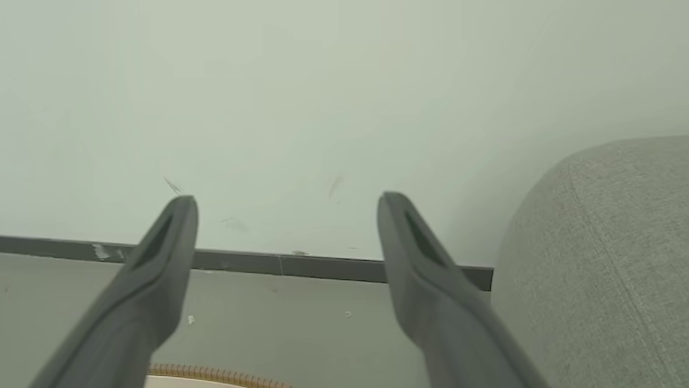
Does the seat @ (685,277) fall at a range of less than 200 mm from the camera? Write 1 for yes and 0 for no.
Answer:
0
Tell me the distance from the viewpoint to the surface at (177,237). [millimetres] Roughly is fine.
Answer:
90
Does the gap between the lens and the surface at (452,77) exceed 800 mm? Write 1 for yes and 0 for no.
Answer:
0
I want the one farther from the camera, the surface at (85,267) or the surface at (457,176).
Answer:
surface at (85,267)
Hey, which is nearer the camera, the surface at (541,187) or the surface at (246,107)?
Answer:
surface at (541,187)
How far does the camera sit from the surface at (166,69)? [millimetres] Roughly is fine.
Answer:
574
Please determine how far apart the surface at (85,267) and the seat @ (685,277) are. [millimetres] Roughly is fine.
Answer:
868
